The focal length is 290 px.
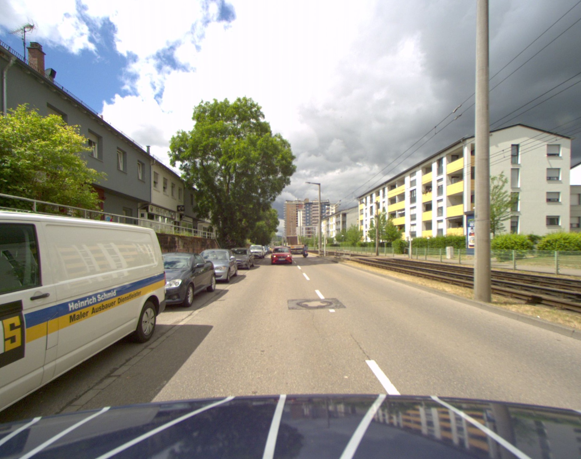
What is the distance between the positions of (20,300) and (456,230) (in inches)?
1605

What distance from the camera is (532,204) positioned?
3461 cm

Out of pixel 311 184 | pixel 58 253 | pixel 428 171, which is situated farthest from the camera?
pixel 428 171

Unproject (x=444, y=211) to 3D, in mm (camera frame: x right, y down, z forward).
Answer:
(20012, -2220, 39241)

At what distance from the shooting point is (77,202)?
7.68 metres

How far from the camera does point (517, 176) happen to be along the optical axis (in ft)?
115

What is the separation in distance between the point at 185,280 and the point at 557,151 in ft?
146

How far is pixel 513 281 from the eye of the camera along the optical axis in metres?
12.6

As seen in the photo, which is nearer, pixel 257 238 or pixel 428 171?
pixel 428 171

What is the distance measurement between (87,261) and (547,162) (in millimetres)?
45425

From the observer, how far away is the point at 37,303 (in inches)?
104

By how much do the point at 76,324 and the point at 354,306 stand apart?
637cm

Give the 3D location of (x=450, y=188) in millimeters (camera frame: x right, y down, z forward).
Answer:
(20042, -5065, 37941)

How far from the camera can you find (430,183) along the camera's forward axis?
44.2 meters

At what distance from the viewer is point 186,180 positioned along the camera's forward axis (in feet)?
83.4

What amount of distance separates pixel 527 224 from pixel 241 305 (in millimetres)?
38728

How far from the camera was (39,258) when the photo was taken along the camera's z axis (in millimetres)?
2774

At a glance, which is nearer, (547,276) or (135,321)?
(135,321)

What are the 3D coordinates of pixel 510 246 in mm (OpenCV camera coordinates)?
(15422, 1287, 21106)

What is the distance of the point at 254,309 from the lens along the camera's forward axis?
25.1ft

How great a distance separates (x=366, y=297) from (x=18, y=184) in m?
9.31

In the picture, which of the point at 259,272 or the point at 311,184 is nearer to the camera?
the point at 259,272

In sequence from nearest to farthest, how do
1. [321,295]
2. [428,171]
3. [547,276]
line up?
[321,295] < [547,276] < [428,171]
